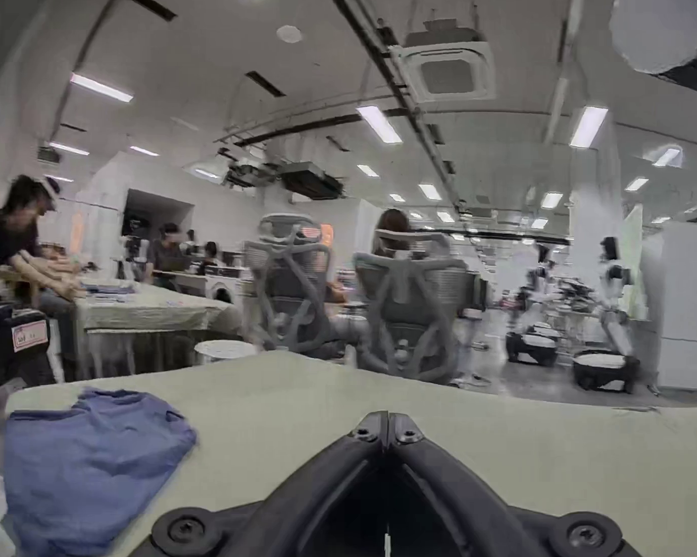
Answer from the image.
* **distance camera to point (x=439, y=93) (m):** 2.93
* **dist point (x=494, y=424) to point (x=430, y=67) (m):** 3.32
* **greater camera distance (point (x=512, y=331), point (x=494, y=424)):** point (x=512, y=331)
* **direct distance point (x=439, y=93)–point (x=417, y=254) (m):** 2.95
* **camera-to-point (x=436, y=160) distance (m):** 6.02
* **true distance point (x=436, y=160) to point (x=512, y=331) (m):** 4.45
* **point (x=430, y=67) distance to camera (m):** 2.51
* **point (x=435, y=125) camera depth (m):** 6.26
